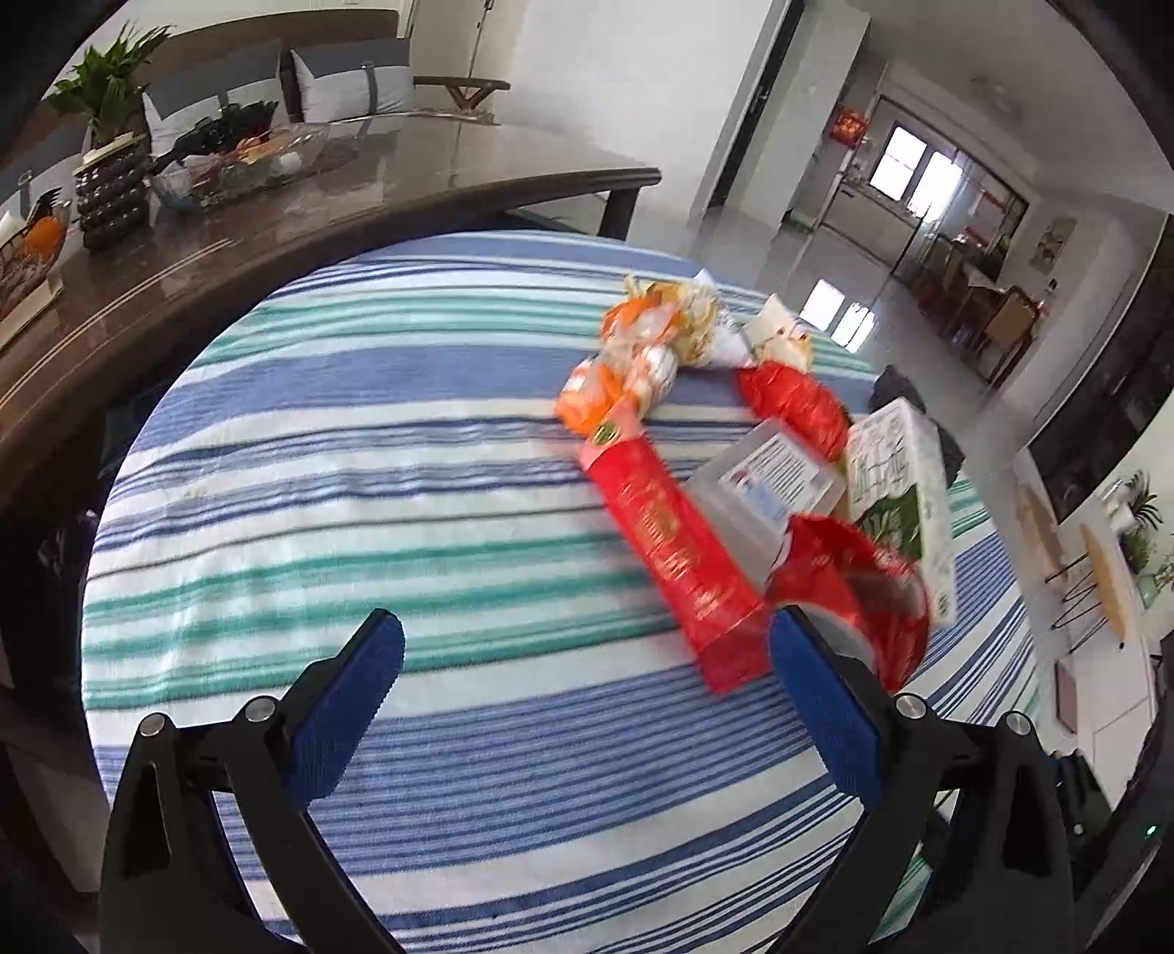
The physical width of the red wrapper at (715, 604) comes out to 2.8 cm.
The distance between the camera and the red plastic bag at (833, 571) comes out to 13.5 cm.
